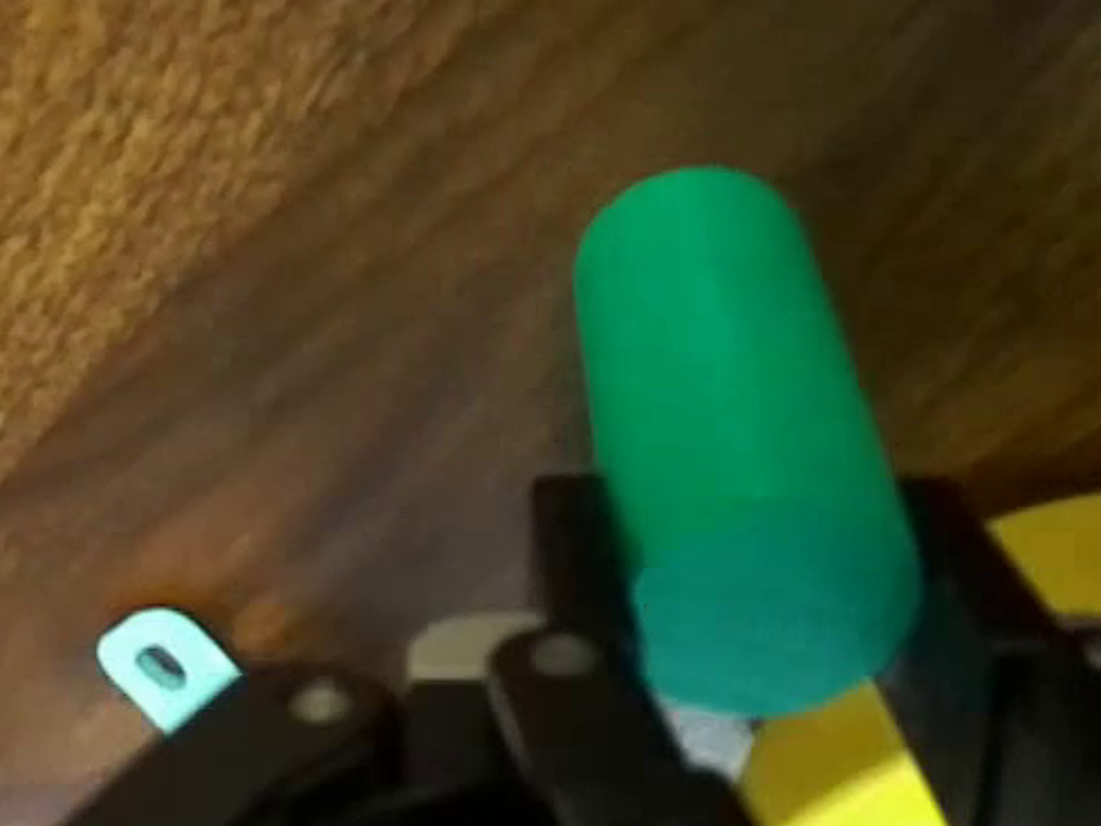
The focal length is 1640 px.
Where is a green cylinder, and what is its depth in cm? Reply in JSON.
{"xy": [743, 454], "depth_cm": 15.3}
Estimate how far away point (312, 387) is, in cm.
26.8
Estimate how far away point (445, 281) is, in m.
0.25
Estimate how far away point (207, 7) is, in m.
0.23
